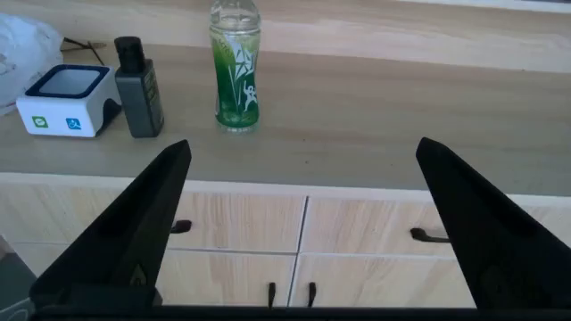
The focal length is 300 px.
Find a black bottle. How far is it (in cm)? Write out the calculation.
Position in the image: (136, 78)
Edge pixels: (126, 37), (148, 137)
Size in the image = sqrt((148 - 126)^2 + (137 - 37)^2) = 102 px
Physical size ≈ 13.5 cm
Distance from the camera = focal length * physical size / size in the image = 300 * 13.5 / 102 = 39.7 cm
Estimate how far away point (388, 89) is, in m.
0.630
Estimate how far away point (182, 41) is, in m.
0.766
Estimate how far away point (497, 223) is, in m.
0.080
